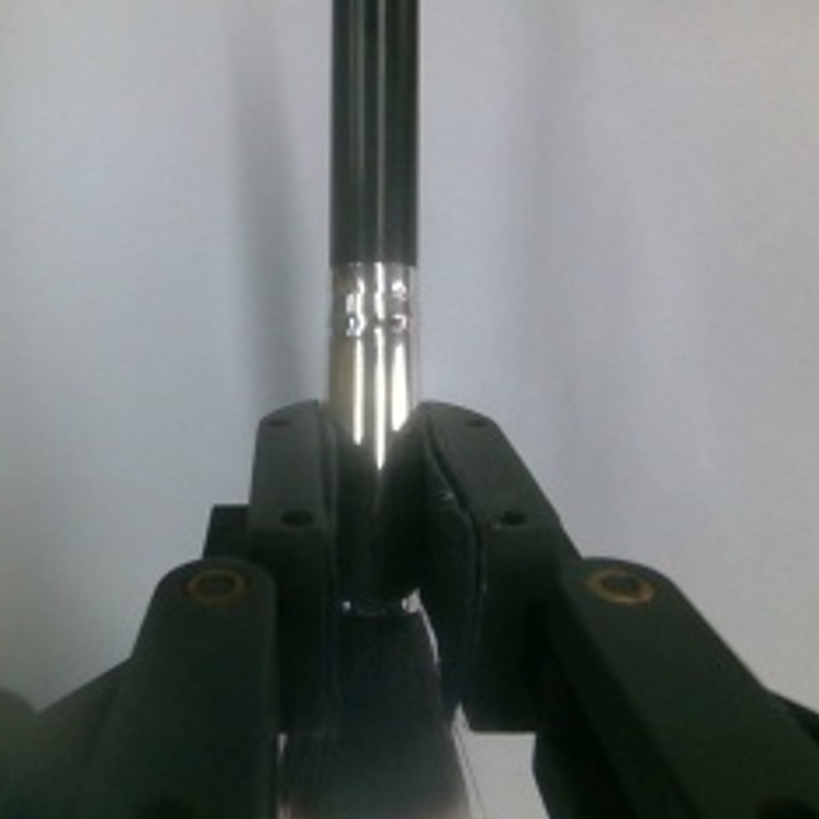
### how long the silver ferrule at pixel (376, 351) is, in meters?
0.021

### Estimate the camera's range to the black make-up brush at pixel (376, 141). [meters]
0.083

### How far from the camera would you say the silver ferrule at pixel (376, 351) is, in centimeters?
8.4

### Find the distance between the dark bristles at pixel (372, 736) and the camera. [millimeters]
80

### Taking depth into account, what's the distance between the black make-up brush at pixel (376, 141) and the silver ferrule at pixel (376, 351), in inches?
0.9

